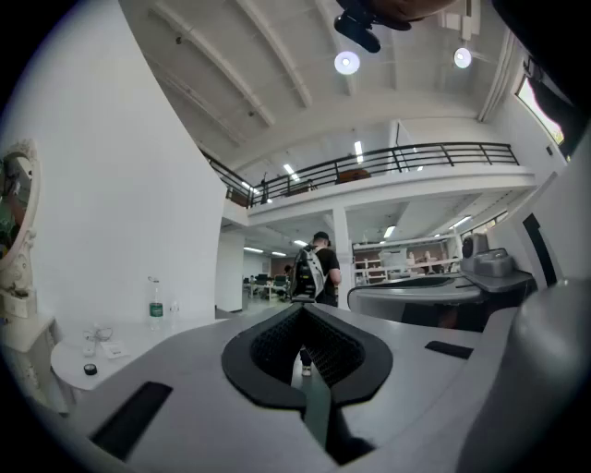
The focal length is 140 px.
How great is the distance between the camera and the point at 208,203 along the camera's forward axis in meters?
1.126

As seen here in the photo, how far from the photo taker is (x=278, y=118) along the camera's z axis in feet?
11.084

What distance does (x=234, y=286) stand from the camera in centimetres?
417.8

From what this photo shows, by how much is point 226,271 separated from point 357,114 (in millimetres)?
5607

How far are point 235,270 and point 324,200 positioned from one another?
3.598 meters

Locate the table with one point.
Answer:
[100, 353]

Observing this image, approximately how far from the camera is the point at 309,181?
10.110ft

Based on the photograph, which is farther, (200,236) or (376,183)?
(376,183)

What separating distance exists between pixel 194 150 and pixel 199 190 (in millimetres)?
377

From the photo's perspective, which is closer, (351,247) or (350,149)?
(351,247)

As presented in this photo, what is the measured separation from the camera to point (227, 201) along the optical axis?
9.646ft

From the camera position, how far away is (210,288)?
1.067 metres

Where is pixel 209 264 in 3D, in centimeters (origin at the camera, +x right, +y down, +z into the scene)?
(-78.2, 25.7, 109.2)

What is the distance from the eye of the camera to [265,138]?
3.754 metres

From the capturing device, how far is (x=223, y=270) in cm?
390.1

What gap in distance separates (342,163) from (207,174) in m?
2.794

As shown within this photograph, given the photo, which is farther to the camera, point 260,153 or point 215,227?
point 260,153

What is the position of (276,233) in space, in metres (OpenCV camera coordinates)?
(-0.719, -0.072, 4.581)
